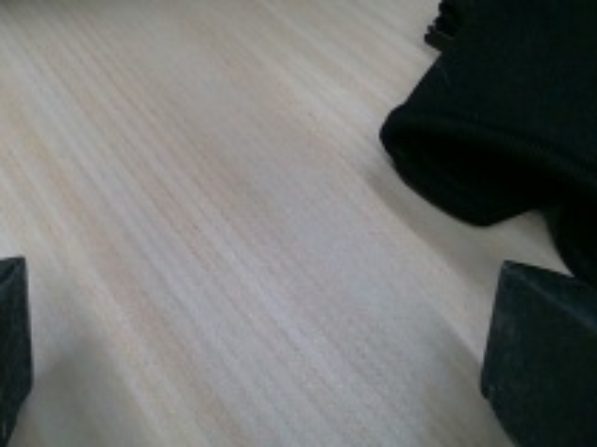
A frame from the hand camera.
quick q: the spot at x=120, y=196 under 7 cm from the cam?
No
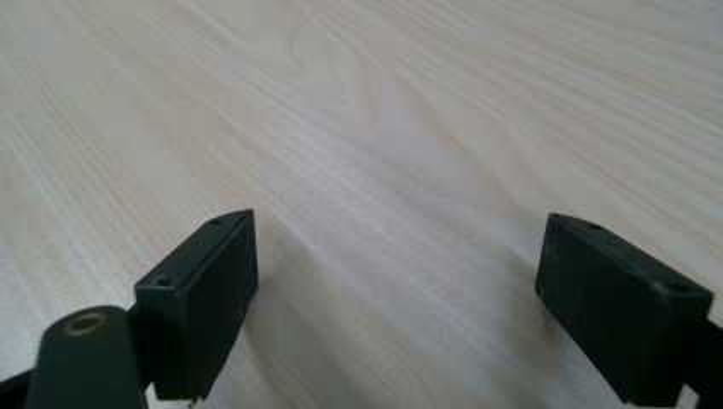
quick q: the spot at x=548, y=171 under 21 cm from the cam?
Yes
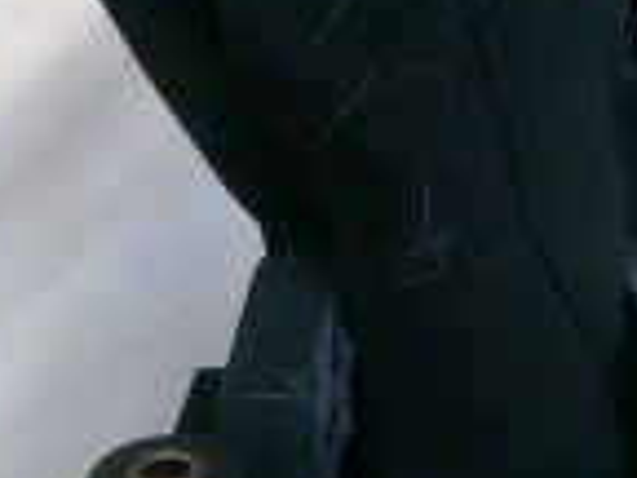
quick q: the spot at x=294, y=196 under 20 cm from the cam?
Yes
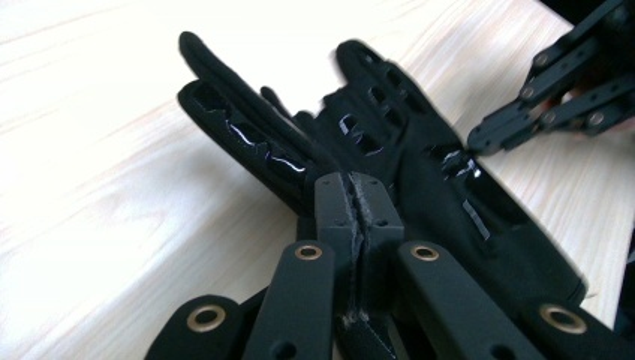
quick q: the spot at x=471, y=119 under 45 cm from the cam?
Yes
